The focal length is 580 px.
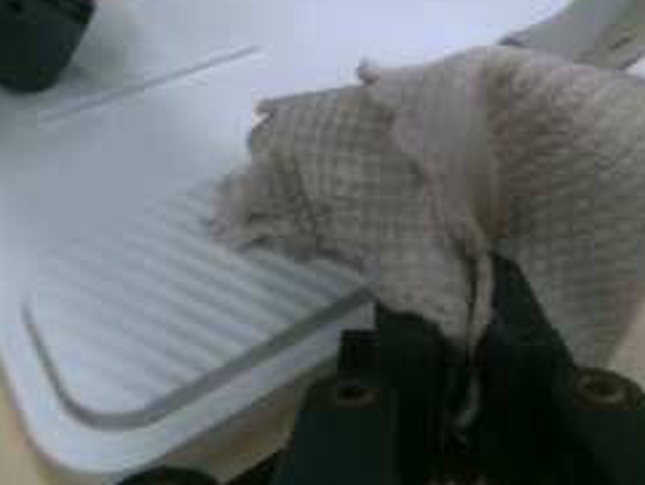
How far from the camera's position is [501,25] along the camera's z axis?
0.531 feet

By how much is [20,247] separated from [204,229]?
3.6 cm

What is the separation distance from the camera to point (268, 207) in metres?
0.098

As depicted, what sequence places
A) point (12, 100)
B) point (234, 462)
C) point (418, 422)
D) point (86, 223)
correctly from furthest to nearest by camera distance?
point (12, 100), point (86, 223), point (234, 462), point (418, 422)

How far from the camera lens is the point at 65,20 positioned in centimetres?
13.2

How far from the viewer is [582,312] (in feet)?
0.290

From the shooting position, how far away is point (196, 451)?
0.330ft

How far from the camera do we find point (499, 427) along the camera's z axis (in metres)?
0.071

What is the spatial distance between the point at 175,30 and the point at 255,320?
0.091 m

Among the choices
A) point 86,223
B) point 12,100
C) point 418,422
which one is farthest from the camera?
point 12,100

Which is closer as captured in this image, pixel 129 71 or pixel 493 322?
pixel 493 322

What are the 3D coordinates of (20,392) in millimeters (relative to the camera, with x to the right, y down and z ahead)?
(-50, 25, 102)

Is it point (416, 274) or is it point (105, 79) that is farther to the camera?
point (105, 79)

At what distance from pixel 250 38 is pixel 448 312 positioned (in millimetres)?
107

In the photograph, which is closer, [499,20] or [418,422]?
[418,422]

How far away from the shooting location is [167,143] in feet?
0.446

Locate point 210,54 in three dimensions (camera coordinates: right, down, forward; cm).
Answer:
(-2.8, -4.8, 15.4)

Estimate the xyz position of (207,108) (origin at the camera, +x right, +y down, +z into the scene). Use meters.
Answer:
(-0.026, -0.031, 0.143)

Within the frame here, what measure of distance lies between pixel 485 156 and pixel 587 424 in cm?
3.8

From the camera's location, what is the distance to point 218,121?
14.0 cm

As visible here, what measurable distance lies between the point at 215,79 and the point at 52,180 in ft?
0.148

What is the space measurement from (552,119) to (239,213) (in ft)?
0.186

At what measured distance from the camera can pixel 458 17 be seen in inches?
6.45
